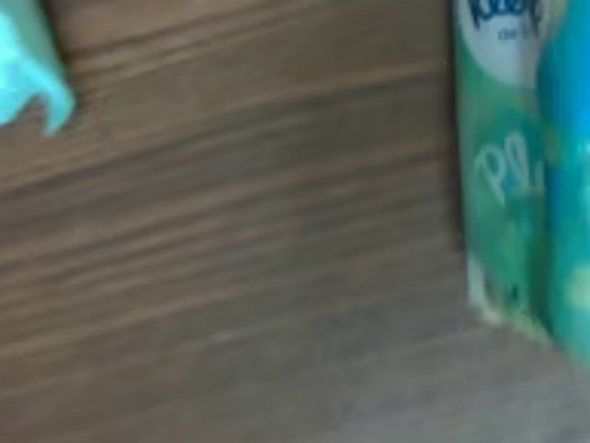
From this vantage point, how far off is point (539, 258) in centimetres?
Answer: approximately 17.4 centimetres
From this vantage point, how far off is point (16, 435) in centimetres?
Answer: approximately 23.6 centimetres
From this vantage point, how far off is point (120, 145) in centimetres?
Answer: approximately 21.5 centimetres
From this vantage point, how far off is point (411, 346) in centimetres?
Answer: approximately 22.1 centimetres
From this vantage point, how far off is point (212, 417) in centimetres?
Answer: approximately 23.0 centimetres
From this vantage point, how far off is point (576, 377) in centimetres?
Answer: approximately 21.9 centimetres
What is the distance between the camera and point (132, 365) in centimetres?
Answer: approximately 22.9 centimetres
